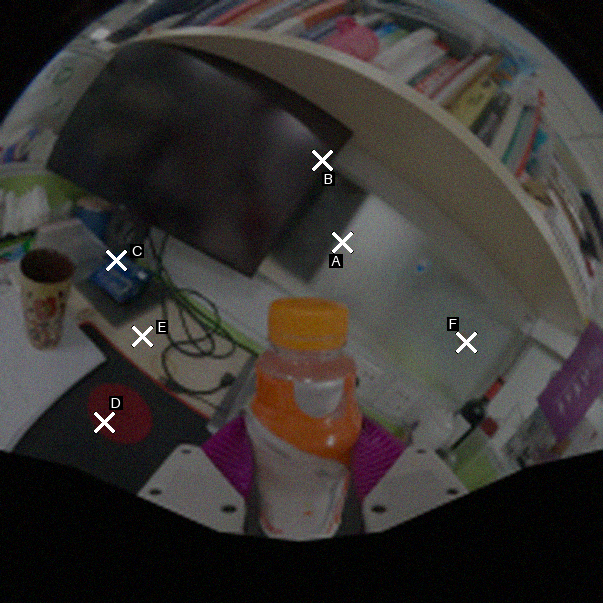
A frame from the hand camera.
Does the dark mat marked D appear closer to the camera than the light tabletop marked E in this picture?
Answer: Yep.
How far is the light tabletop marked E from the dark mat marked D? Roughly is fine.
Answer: 190 millimeters.
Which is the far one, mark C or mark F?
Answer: Mark F.
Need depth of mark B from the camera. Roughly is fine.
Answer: 378 millimeters.
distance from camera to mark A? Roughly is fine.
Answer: 476 millimeters.
